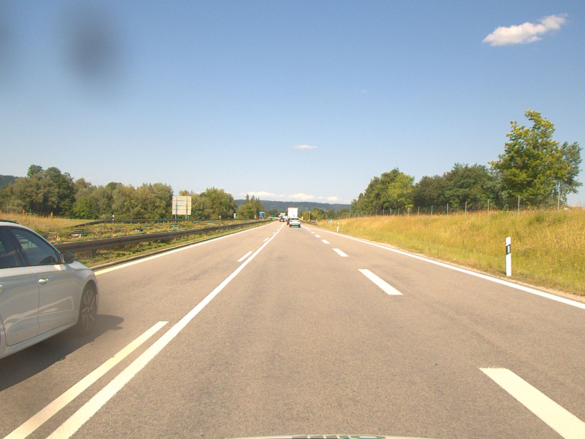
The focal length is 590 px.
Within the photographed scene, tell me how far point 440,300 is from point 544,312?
78.0 inches

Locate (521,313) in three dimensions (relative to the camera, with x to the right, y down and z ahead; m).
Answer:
(3.77, 1.48, 9.63)

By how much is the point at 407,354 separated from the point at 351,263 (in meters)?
12.9

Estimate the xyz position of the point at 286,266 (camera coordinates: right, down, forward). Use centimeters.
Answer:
(-20, 139, 1856)

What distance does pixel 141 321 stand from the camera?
8766 mm

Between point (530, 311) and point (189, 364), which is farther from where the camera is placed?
point (530, 311)

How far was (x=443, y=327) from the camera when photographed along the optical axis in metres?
8.30

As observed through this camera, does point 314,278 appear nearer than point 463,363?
No

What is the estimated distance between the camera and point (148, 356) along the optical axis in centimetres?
660

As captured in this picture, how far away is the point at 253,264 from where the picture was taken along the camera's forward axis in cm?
1911

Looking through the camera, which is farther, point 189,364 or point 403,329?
point 403,329

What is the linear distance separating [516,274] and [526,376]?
36.3ft

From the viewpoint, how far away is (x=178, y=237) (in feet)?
115

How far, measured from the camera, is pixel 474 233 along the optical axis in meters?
32.5

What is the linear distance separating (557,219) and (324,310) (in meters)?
20.2

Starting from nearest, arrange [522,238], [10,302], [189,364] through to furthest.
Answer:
[10,302], [189,364], [522,238]

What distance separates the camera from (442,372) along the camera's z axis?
595cm

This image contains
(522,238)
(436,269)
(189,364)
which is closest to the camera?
(189,364)

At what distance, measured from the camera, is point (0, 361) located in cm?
534

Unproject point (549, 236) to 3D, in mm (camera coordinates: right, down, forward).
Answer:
(10088, 626, 22956)

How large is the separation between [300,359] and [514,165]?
38.6 m

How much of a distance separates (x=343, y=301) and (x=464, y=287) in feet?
12.2

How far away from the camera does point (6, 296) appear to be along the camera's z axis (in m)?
5.44
